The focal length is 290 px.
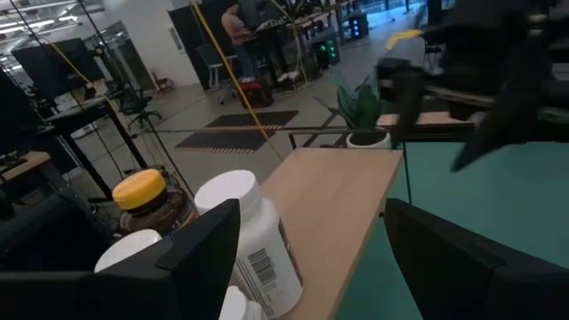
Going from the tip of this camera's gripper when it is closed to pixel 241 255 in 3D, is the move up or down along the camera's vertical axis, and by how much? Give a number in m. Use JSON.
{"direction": "down", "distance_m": 0.052}

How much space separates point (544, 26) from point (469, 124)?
1.735 ft

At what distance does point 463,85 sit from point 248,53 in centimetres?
437.8

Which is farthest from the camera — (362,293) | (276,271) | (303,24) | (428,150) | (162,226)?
(303,24)

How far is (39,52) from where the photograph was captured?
2344 millimetres

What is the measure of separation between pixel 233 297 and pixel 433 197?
1.512 ft

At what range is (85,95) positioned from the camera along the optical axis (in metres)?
2.610

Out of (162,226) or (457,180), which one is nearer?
(162,226)

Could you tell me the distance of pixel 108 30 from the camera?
206.50 inches

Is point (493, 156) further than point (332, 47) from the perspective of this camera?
No

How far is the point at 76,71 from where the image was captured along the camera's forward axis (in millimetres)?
2380

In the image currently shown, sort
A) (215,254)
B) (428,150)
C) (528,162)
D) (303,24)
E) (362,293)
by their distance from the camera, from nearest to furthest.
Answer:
(215,254) → (362,293) → (528,162) → (428,150) → (303,24)

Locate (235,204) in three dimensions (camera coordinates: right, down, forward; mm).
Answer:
(-18, 15, 102)

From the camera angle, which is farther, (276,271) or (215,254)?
(276,271)

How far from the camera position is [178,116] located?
500.2 cm

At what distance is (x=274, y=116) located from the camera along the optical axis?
3.724m

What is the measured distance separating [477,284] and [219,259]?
6.5 centimetres

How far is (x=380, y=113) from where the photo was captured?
60.7 cm

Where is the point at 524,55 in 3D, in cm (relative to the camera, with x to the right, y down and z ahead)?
(19.2, -8.7, 23.1)

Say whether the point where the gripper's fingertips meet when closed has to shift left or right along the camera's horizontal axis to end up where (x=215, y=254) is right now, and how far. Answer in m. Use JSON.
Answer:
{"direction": "left", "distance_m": 0.030}

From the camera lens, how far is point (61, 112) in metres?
2.597

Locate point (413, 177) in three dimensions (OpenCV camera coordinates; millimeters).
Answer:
(266, 31, 603)

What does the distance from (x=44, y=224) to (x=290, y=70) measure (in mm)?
3770

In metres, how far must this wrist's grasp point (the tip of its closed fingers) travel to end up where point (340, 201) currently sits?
0.277

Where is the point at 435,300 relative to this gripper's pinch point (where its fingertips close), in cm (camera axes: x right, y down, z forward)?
(3.0, 1.8, -3.3)

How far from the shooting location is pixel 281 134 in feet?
10.400

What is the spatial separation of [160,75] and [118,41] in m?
0.906
